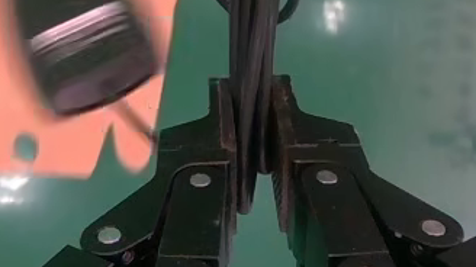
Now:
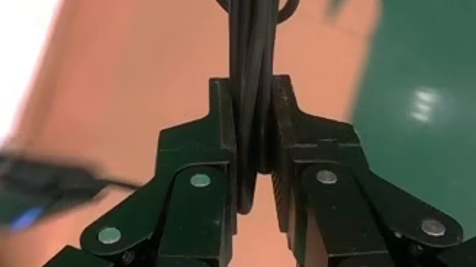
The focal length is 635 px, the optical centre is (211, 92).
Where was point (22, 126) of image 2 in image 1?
out of view
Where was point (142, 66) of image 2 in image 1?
out of view
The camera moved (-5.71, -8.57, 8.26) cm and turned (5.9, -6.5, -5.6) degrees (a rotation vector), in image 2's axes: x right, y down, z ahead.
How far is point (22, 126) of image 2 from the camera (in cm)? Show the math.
In image 1: out of view, so can't triangulate
Depth ≈ 40.1 cm
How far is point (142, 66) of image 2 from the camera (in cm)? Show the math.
In image 1: out of view, so can't triangulate
Depth ≈ 39.0 cm
